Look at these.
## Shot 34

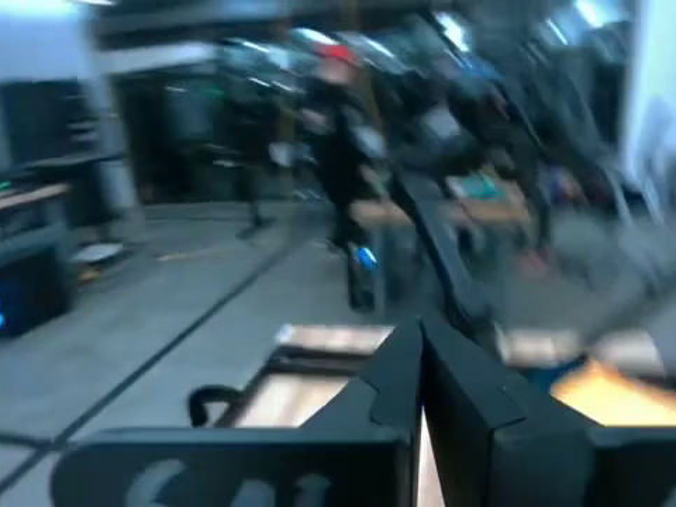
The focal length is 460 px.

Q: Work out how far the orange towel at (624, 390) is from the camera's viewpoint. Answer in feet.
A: 1.9 feet
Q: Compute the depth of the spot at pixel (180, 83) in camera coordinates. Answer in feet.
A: 15.1 feet
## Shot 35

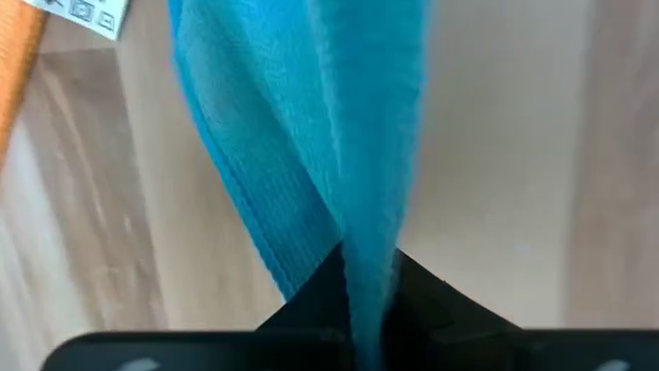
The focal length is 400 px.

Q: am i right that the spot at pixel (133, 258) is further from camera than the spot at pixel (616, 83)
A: Yep
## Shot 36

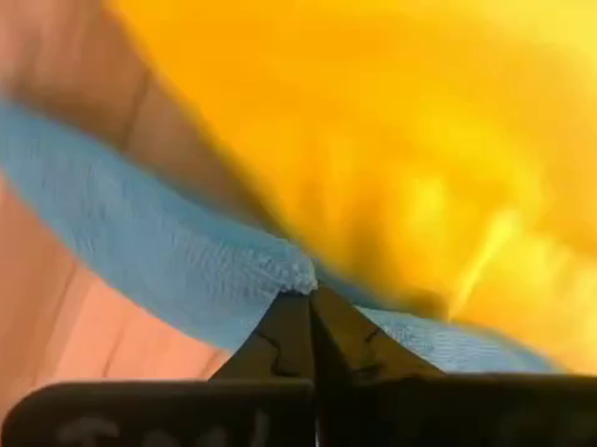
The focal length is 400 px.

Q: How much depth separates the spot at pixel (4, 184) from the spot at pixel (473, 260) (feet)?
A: 0.1 feet
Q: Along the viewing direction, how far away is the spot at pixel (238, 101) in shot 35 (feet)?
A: 0.4 feet
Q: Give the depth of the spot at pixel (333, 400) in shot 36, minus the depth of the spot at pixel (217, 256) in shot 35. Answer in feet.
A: -0.2 feet
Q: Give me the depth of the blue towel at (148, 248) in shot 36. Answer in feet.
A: 0.5 feet
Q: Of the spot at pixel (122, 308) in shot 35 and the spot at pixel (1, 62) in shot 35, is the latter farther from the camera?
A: Nope
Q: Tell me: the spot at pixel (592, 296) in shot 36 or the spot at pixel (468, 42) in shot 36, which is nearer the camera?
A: The spot at pixel (468, 42) in shot 36
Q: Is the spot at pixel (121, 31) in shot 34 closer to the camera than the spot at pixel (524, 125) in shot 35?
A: Nope
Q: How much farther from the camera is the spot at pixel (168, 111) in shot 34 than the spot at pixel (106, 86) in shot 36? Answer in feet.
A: 15.1 feet
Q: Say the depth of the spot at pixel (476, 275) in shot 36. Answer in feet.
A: 0.6 feet
